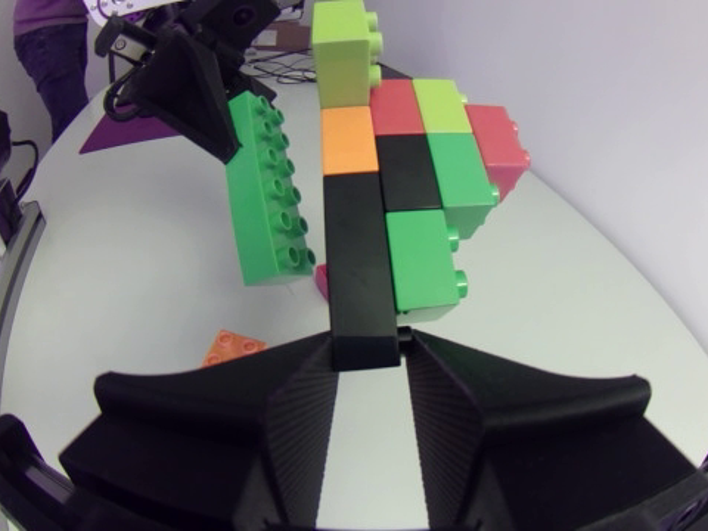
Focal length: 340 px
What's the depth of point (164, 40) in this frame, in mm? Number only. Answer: 130
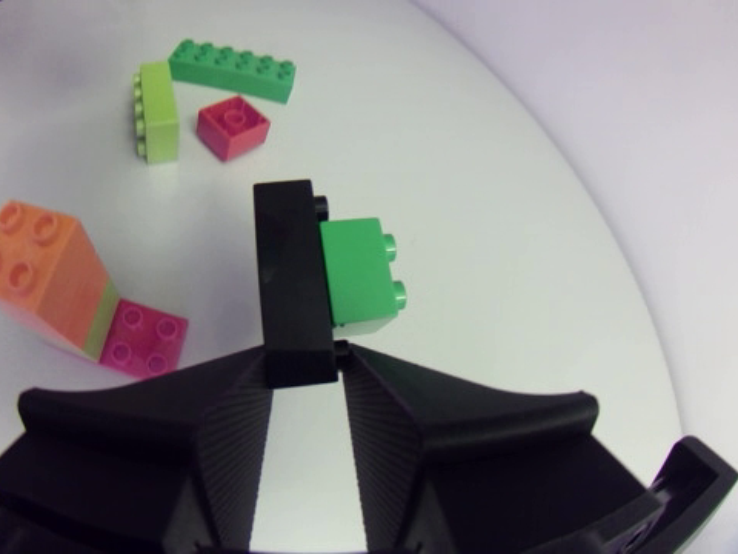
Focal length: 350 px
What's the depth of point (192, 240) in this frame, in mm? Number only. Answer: 159
